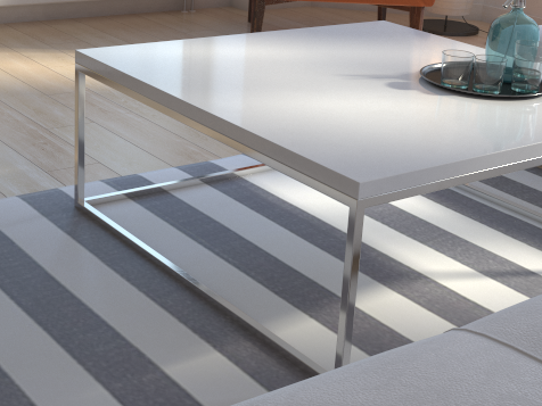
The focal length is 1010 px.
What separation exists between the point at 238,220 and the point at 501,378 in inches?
60.6

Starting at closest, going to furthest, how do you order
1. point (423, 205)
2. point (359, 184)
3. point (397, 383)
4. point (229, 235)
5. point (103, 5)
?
point (397, 383) → point (359, 184) → point (229, 235) → point (423, 205) → point (103, 5)

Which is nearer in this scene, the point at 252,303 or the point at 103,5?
the point at 252,303

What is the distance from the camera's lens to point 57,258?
2.42 metres

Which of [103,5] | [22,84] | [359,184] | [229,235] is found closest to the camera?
[359,184]

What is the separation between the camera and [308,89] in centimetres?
235

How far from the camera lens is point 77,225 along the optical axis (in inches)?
103

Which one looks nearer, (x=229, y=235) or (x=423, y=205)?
(x=229, y=235)

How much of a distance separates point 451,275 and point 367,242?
25cm

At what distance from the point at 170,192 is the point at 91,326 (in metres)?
0.80

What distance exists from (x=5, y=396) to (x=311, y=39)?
56.2 inches

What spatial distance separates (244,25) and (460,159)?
3377 millimetres

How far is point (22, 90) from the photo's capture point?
149 inches

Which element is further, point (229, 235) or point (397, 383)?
point (229, 235)

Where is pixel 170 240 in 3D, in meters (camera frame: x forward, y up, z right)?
(2.56, -0.09, -0.25)

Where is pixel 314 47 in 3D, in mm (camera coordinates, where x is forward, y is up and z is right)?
(2778, 433, 122)

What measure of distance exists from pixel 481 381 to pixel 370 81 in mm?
1347

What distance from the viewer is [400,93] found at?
7.76 feet

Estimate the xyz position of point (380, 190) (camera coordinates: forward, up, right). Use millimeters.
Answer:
(1824, 23, 198)

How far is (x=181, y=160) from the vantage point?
10.4 feet

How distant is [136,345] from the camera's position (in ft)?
6.80

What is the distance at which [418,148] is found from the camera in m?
1.99

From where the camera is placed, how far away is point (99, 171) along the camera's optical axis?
303 cm
